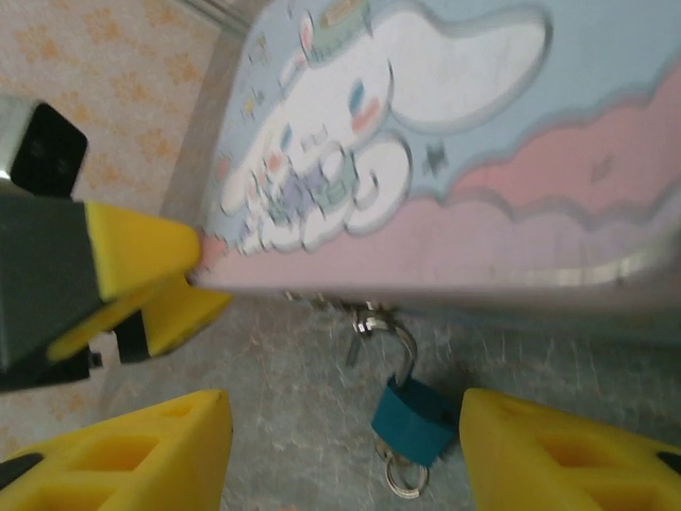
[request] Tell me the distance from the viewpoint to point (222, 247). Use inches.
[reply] about 5.7 inches
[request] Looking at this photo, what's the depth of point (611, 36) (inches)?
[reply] about 2.1 inches
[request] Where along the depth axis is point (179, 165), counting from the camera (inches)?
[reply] about 24.7 inches
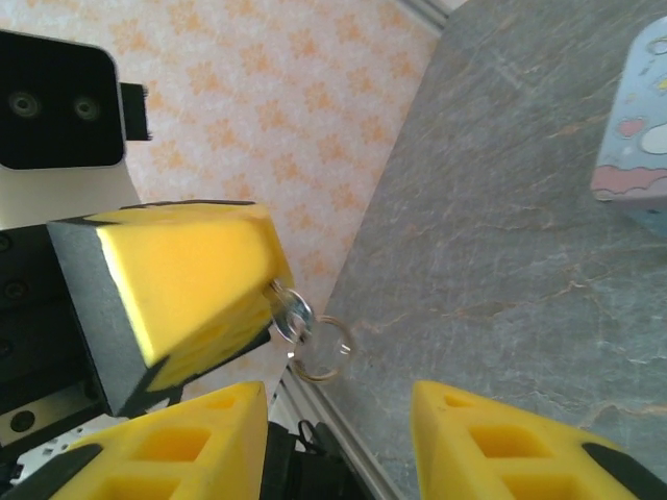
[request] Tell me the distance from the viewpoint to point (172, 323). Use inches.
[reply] about 3.6 inches
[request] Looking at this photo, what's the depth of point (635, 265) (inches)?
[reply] about 11.3 inches
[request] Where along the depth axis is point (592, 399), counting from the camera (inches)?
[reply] about 10.9 inches
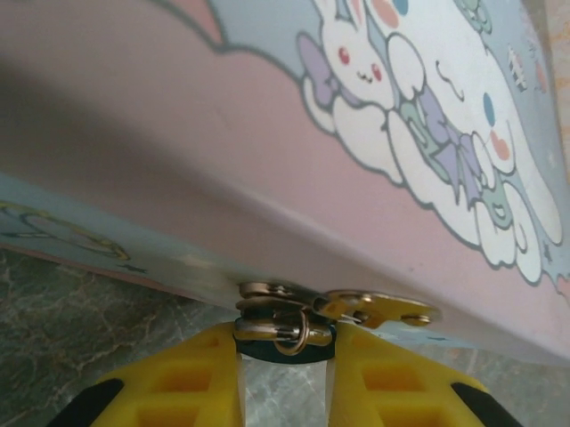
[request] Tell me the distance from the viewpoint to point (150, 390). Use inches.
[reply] about 2.4 inches
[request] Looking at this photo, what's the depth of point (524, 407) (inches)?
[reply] about 11.1 inches
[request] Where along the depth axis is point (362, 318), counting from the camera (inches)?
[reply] about 3.0 inches
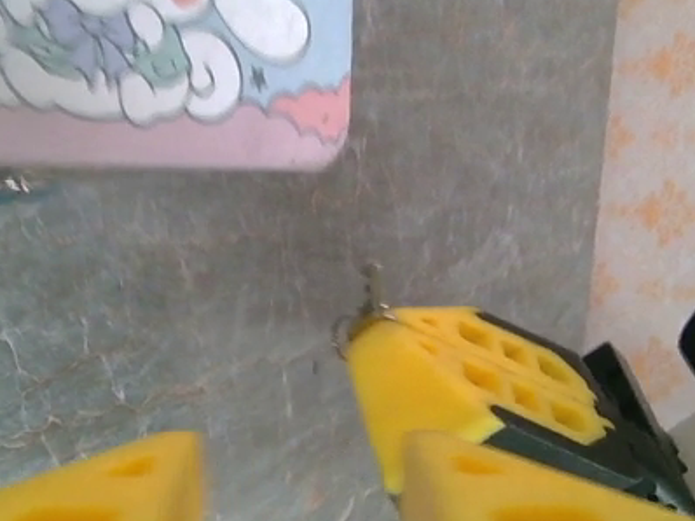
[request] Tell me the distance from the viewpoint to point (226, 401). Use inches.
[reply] about 10.7 inches
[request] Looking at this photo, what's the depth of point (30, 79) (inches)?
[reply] about 4.7 inches
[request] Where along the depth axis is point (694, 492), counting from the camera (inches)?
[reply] about 7.7 inches
